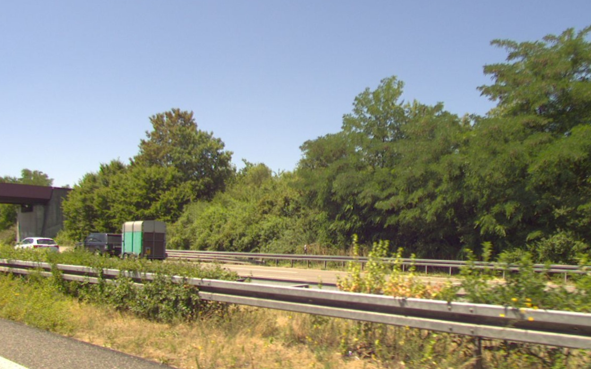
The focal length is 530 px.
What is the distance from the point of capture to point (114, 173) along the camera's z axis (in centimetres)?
5829

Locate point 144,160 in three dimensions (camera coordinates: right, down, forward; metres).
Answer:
(-16.25, -2.40, 57.22)

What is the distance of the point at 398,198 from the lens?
2860cm

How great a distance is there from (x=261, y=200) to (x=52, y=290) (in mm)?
33382

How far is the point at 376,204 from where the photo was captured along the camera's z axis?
1141 inches

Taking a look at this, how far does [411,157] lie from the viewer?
2862cm

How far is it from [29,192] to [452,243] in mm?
53347

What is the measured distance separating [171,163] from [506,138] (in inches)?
1631

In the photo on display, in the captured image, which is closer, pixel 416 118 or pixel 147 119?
pixel 416 118

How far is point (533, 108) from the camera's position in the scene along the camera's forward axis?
2597 cm

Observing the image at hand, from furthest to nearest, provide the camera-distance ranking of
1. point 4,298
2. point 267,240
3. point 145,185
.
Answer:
point 145,185, point 267,240, point 4,298

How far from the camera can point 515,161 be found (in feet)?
81.8

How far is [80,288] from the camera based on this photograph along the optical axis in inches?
406

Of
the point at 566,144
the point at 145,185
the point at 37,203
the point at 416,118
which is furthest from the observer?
the point at 37,203

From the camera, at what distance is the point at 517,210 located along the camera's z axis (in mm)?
25287

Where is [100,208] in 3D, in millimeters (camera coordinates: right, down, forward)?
(-20448, 2461, 55439)

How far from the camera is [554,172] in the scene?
79.3ft

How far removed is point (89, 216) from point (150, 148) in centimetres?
1024

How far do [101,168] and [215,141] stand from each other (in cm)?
1325

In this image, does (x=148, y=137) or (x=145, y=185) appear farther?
(x=148, y=137)

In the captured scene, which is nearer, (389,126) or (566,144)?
(566,144)

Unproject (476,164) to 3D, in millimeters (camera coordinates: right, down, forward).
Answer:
(8884, -960, 26046)

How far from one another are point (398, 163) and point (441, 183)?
3631mm
